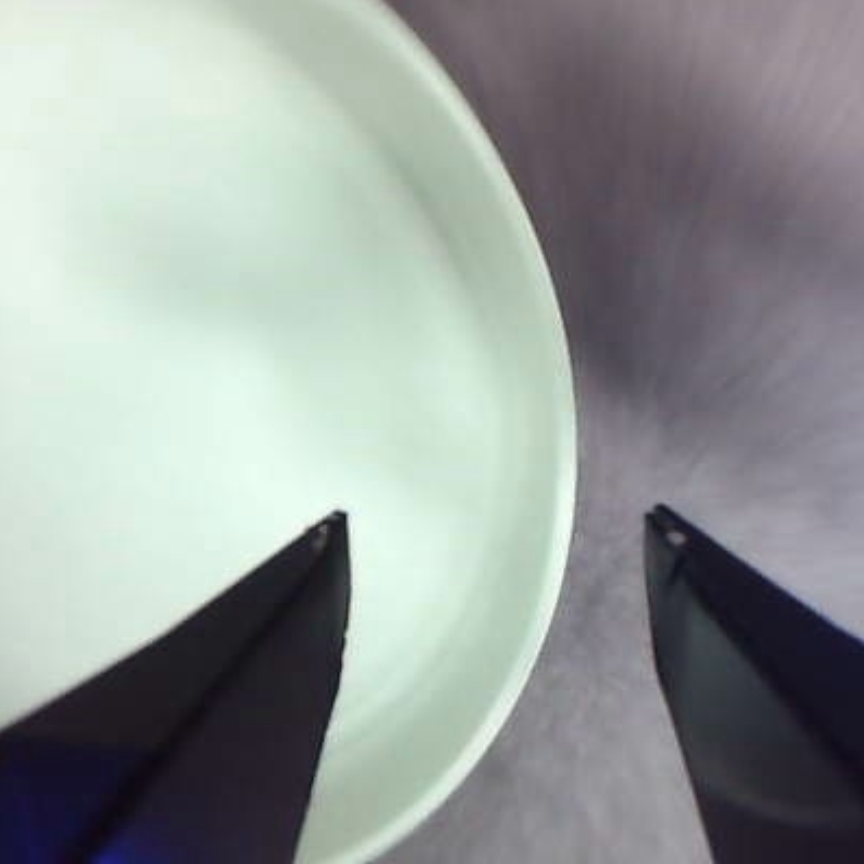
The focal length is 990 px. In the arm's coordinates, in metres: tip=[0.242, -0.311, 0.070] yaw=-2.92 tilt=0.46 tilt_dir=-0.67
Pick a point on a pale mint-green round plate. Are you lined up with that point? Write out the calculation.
Pale mint-green round plate: at (170, 270)
Where the gripper would land: (580, 488)
Error right in the picture ~ -0.087 m
Error up in the picture ~ 0.042 m
Picture right, in the arm's axes = (cos(yaw), sin(yaw)) = (cos(-2.92), sin(-2.92)) = (-0.976, -0.220)
Picture up, in the arm's axes = (-sin(yaw), cos(yaw)) = (0.220, -0.976)
Move = error right * picture right + error up * picture up = -0.087 * (-0.976, -0.220) + 0.042 * (0.220, -0.976) = (0.094, -0.022) m
New position = tip + move = (0.242, -0.311) + (0.094, -0.022) = (0.336, -0.333) m
Distance to move = sqrt(0.094**2 + (-0.022)**2) = 0.097 m
Lined up (within 0.02 m)? 0.097 >= 0.02, so no
